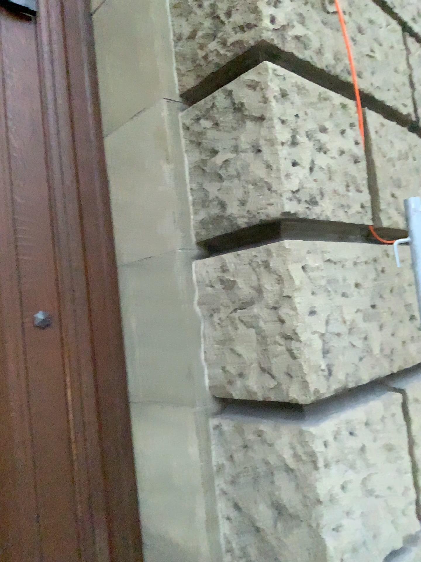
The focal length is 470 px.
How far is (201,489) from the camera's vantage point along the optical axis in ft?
4.82

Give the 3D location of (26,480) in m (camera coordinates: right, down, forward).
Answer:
(-0.59, 0.67, 1.51)

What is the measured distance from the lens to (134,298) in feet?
5.44

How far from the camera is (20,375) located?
5.02 feet

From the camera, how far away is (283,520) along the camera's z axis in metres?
1.28

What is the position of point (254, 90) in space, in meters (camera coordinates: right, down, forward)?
(0.13, -0.53, 1.34)

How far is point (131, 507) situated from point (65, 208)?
1095 mm

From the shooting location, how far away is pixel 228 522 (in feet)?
4.66

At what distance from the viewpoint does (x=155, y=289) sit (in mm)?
1563

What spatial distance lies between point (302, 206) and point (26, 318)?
3.22ft

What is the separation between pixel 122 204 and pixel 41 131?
15.4 inches

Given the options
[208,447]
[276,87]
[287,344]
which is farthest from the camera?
[208,447]

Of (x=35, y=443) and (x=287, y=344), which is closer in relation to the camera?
(x=287, y=344)

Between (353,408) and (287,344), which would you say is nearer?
(287,344)

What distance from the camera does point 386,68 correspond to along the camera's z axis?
2.03m

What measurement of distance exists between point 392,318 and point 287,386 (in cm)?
61

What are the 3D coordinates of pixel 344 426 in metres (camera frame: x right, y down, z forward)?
(0.39, 0.43, 1.34)

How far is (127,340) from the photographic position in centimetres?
170

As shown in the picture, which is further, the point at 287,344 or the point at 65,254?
the point at 65,254

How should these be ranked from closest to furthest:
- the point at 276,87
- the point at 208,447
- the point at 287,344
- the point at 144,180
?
the point at 287,344
the point at 276,87
the point at 208,447
the point at 144,180

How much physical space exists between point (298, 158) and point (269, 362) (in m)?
0.61

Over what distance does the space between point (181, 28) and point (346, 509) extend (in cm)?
157

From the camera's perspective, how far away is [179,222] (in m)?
1.53
